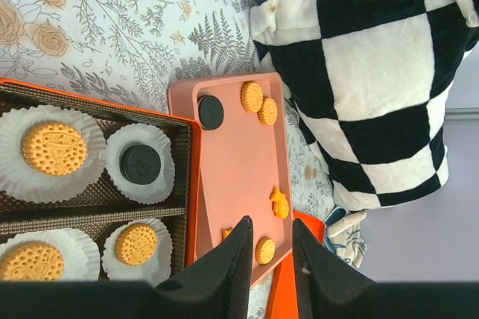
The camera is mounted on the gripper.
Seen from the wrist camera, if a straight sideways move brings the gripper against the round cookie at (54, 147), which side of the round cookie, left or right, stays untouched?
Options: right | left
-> left
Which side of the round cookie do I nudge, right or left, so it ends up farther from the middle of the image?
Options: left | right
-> right
